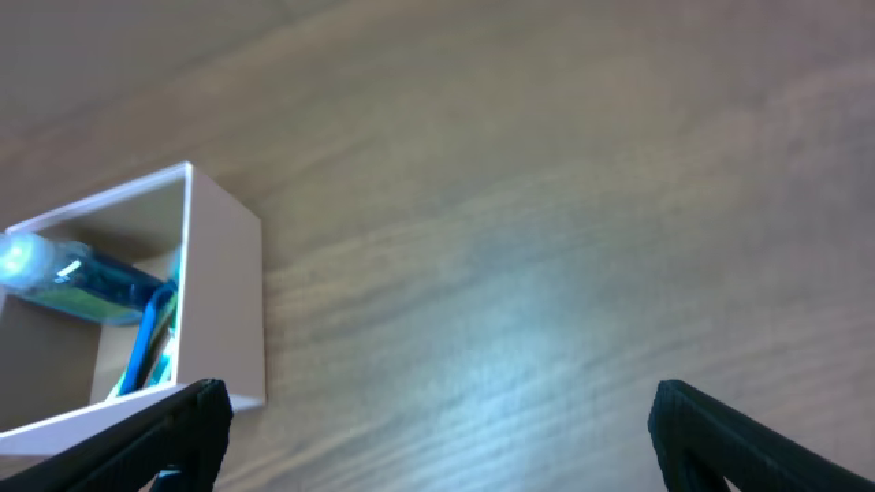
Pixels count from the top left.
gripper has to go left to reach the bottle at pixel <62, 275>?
Yep
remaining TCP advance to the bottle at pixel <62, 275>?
About 0.24 m
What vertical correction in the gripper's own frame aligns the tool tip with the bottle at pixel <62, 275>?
Down 0.10 m
